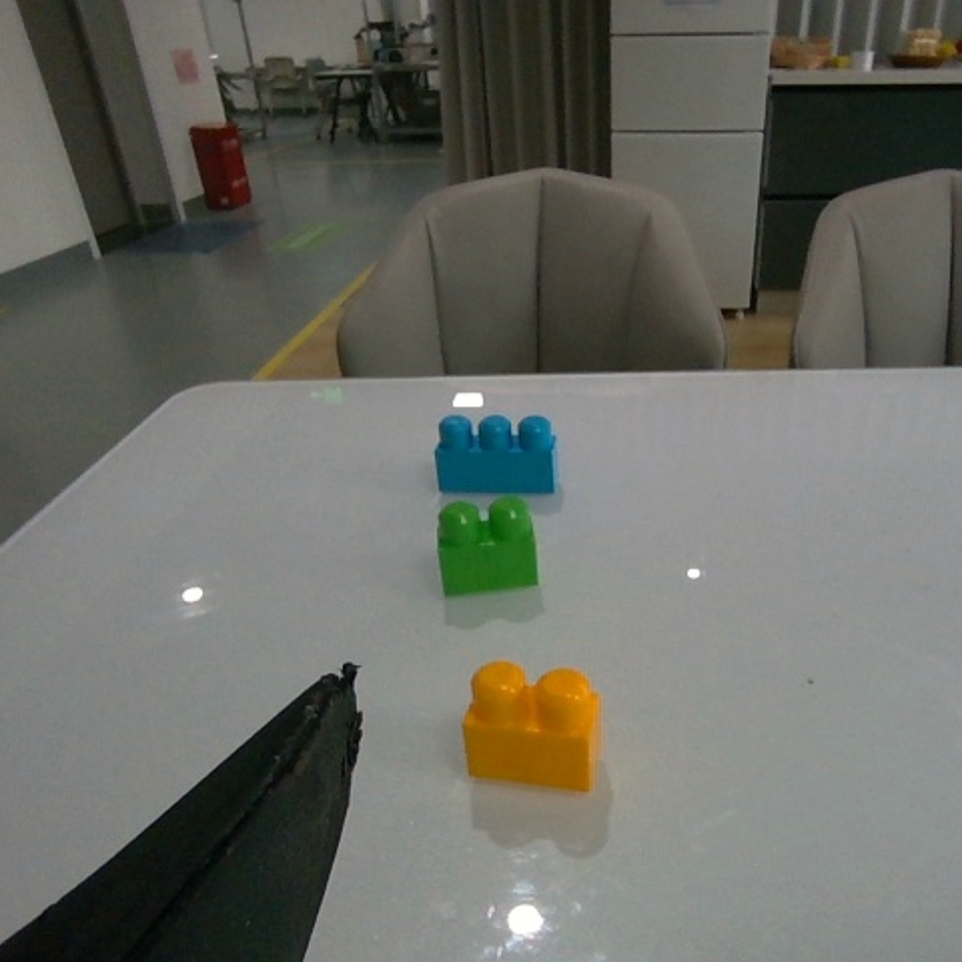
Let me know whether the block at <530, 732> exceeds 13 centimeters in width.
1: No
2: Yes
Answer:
1: No
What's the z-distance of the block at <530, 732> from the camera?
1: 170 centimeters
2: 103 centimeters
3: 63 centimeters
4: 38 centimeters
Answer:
4: 38 centimeters
